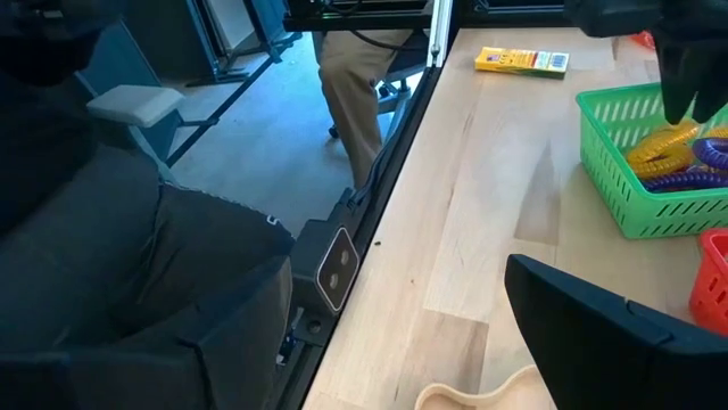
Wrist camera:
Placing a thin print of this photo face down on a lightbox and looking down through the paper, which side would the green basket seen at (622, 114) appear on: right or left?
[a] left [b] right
a

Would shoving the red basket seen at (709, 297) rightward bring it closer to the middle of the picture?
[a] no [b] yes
a

